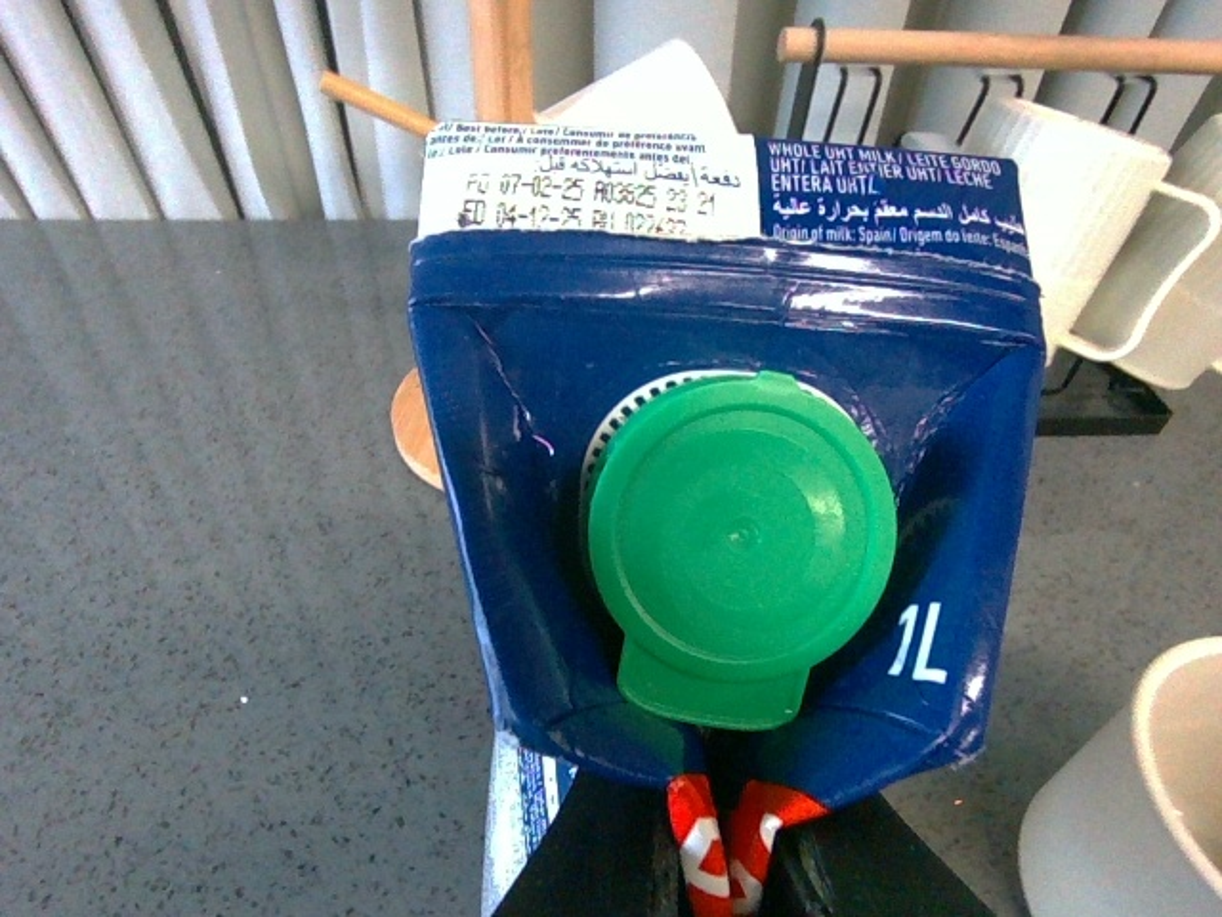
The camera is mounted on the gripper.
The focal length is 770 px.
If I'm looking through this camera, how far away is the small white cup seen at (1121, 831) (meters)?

It's 0.188 m away.

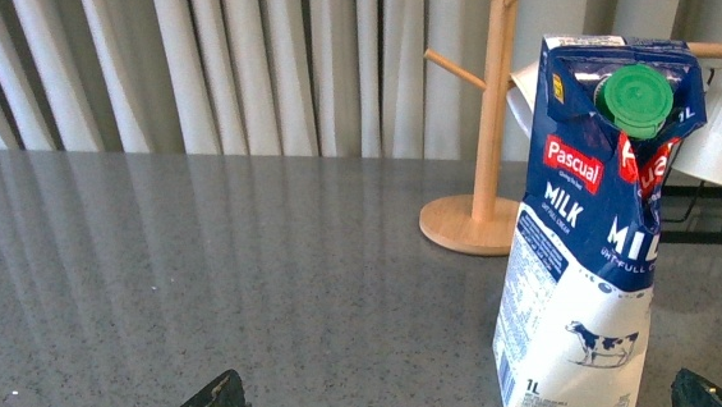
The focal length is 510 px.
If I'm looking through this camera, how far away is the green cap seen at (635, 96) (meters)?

It's 0.219 m away.

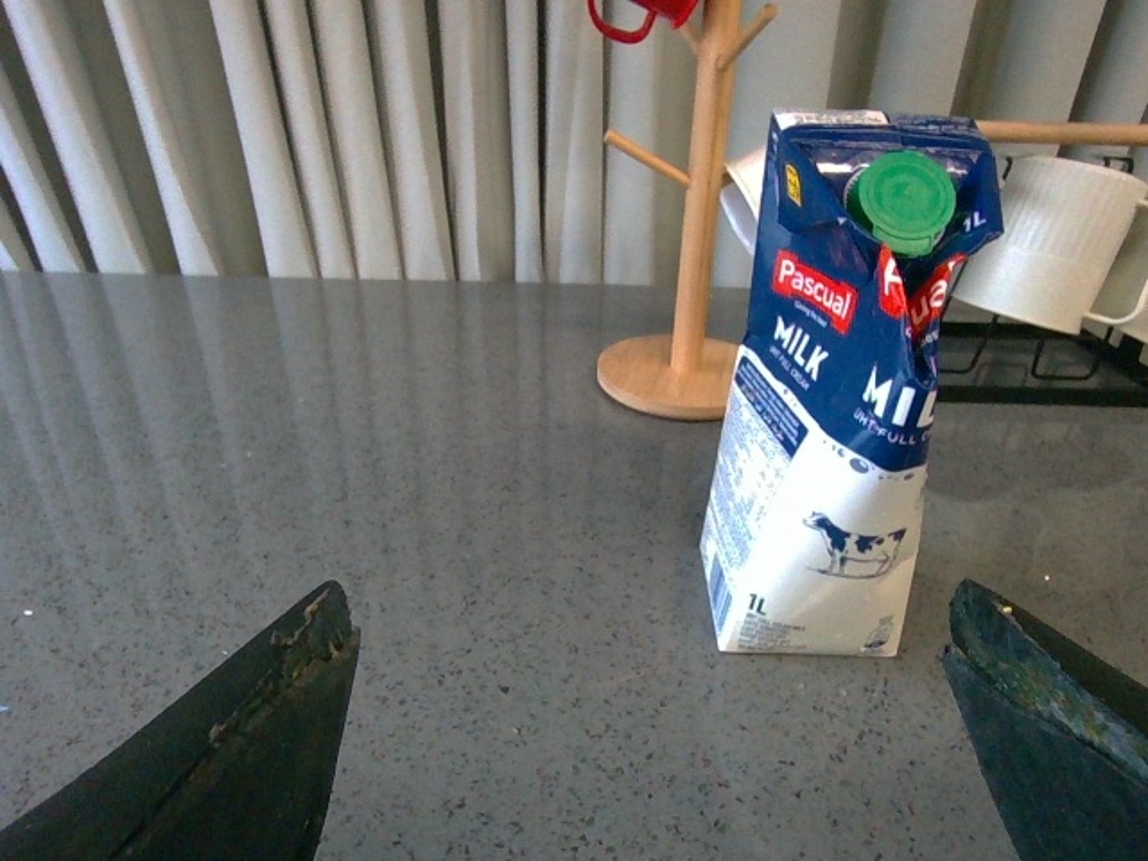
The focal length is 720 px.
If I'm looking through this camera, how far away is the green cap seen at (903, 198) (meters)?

It's 0.217 m away.

